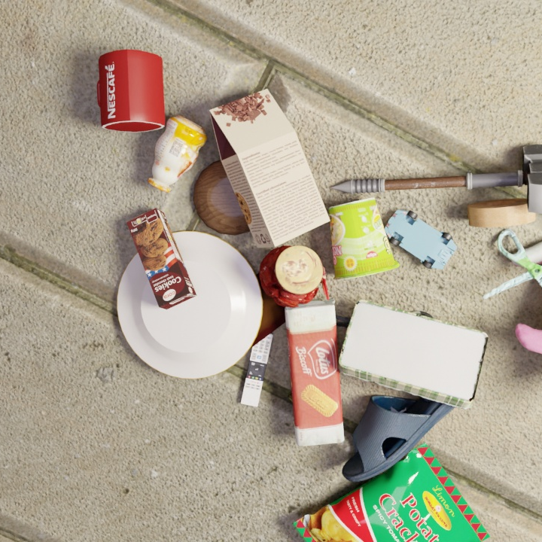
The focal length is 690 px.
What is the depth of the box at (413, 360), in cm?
102.6
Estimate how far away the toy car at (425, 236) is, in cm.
104.5
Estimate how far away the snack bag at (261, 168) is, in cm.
98.9
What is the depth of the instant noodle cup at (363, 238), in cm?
101.8
